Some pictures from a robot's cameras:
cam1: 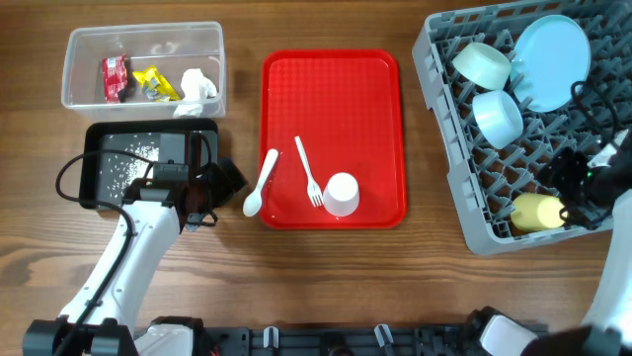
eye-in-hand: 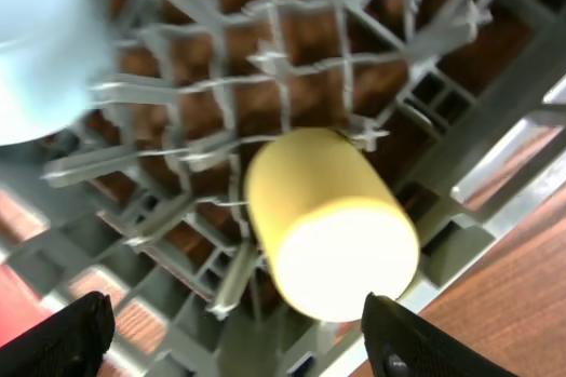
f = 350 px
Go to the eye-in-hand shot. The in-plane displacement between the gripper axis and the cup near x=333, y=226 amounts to 0.04 m to the right and 0.00 m up.
